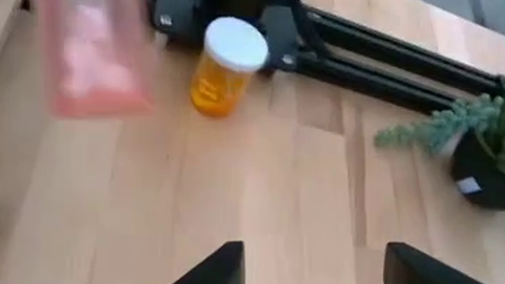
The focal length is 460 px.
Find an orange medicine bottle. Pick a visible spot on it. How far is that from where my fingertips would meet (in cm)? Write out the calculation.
Where the fingertips would meet: at (312, 269), depth: about 10.9 cm
Orange medicine bottle: at (234, 53), depth: about 31.9 cm
Ahead = object depth - fingertip depth = 31.9 - 10.9 = 21.0 cm
Right of the fingertips: about -3.4 cm
Down from the fingertips: about -11.4 cm
Straight-line distance = sqrt(ahead^2 + right^2 + down^2) = sqrt(21.0^2 + (-3.4)^2 + (-11.4)^2) = 24.1 cm
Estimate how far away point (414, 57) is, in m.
0.486
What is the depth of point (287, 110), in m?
0.404
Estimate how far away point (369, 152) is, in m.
0.419
